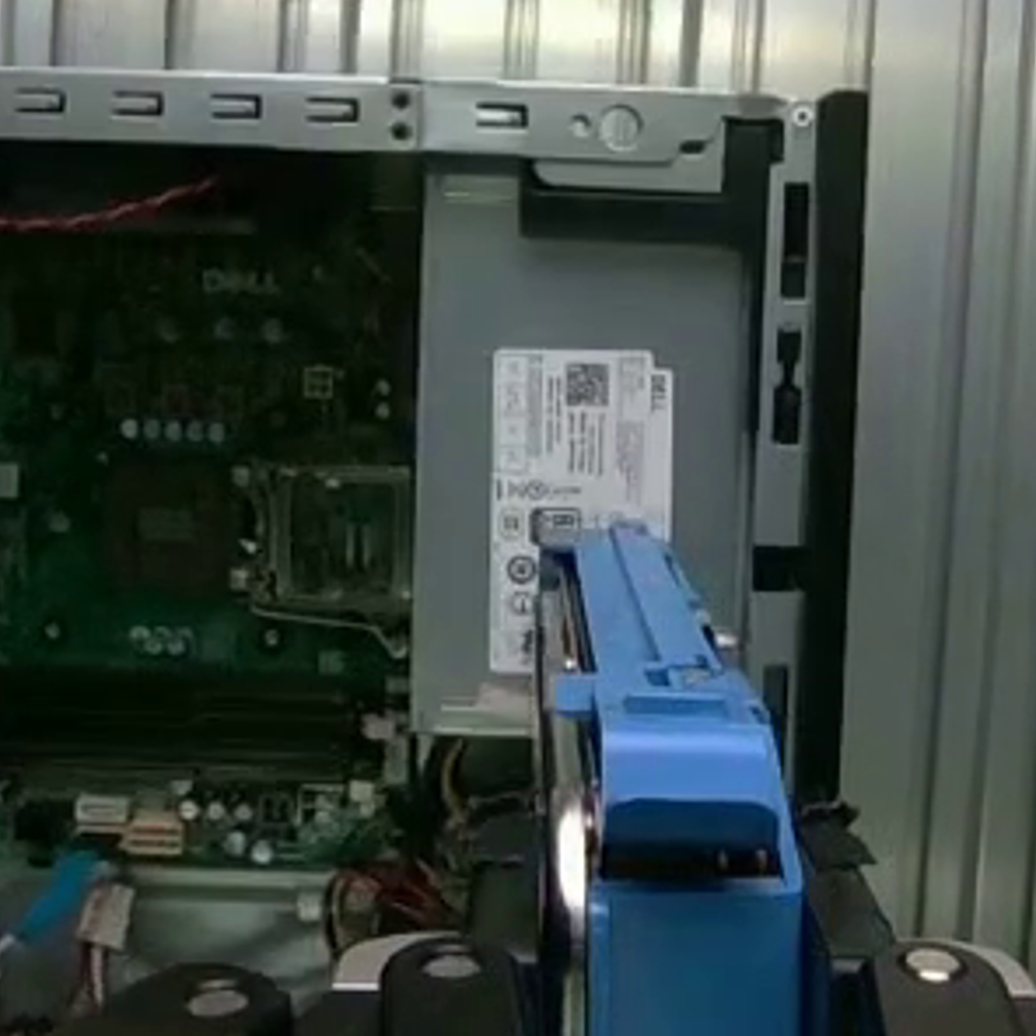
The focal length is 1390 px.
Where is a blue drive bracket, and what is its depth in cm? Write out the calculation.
Pixel: (701, 873)
Edge pixels: (596, 850), (791, 832)
Apparent size = sqrt((791 - 596)^2 + (850 - 832)^2) = 196 px
Actual size ≈ 1.9 cm
Distance = focal length * actual size / apparent size = 1390 * 1.9 / 196 = 13.5 cm
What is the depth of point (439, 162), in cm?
32.4
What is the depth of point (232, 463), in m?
0.464
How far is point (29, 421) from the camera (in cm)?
46.4
